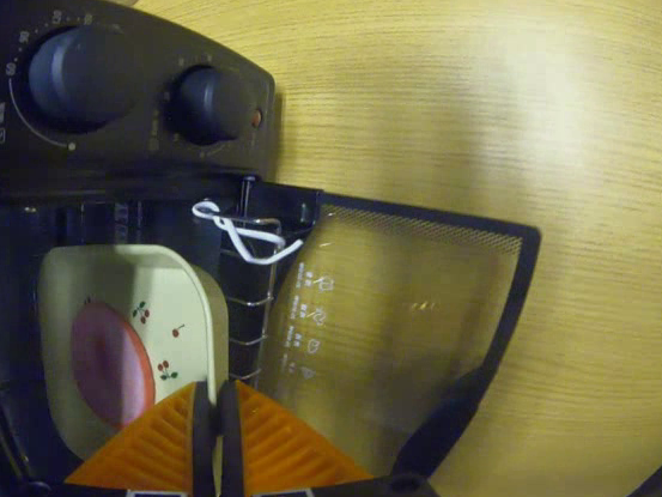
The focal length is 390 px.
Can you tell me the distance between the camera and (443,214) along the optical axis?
6.94 inches

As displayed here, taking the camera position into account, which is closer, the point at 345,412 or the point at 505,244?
the point at 505,244

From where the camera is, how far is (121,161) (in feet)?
0.39

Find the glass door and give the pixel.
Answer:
(393, 326)

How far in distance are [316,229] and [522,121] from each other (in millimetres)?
147

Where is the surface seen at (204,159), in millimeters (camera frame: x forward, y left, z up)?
(160, 54, 45)

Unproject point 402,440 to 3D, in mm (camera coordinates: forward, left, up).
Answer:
(242, -60, -150)

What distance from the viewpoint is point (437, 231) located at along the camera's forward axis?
21.8 cm

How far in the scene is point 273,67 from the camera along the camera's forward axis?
23.1 cm

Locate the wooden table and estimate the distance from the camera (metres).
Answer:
(511, 50), 0.181 metres

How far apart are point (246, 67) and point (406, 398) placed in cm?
24.2

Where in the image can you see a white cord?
(243, 232)

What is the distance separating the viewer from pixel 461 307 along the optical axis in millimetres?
219

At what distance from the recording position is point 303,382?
26.3cm

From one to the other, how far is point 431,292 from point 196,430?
157 mm

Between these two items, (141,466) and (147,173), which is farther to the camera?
(147,173)

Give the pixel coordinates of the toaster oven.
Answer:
(105, 181)

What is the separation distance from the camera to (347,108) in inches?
8.77

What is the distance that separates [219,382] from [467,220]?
0.429ft

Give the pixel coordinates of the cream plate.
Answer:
(165, 311)

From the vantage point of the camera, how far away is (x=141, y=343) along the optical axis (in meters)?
0.18

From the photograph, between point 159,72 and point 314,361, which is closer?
point 159,72
